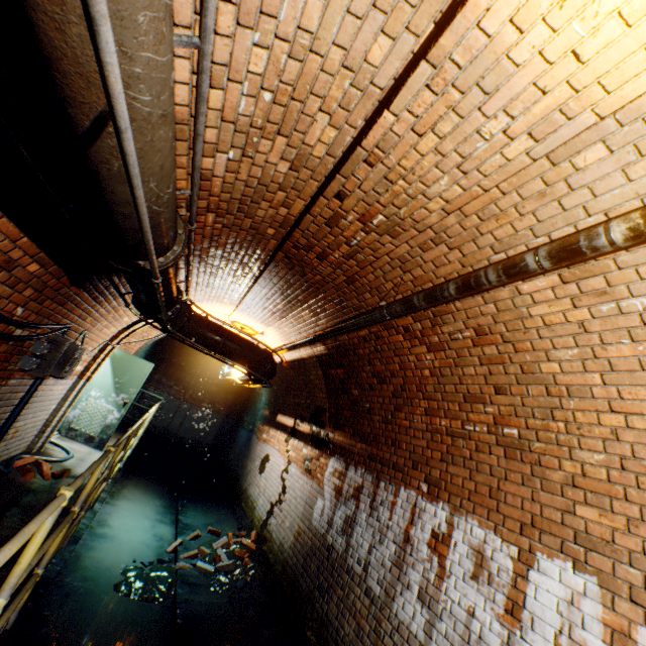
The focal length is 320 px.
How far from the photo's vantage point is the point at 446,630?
280cm

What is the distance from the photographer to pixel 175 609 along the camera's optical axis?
185 inches

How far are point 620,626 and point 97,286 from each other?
5.41 metres

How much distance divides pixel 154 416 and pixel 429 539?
13.3 meters

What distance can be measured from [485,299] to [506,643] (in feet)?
8.54

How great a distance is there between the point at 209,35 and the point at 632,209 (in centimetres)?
218

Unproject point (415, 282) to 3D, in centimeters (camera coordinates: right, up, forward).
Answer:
(93, 41, 325)

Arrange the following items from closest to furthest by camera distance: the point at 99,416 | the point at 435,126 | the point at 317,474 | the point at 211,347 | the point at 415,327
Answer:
1. the point at 435,126
2. the point at 415,327
3. the point at 211,347
4. the point at 317,474
5. the point at 99,416

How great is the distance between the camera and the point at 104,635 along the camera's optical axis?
386cm

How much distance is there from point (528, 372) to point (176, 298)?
3.67 m

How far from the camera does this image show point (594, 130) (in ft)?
5.31

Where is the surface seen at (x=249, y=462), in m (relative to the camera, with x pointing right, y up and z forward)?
(-2.25, -4.30, 9.95)

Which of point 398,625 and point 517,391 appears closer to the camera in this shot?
point 517,391

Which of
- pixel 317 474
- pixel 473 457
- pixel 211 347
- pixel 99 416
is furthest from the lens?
pixel 99 416

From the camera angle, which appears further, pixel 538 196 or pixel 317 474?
pixel 317 474

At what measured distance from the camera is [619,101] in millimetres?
1404

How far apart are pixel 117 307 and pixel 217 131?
3.94m

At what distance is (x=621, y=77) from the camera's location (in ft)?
4.37

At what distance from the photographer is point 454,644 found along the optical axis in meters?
2.69

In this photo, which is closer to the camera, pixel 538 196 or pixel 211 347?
pixel 538 196

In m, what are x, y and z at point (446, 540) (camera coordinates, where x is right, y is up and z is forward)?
(1.21, -2.13, 3.16)

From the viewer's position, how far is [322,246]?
3.36 meters

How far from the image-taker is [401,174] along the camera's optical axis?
85.7 inches
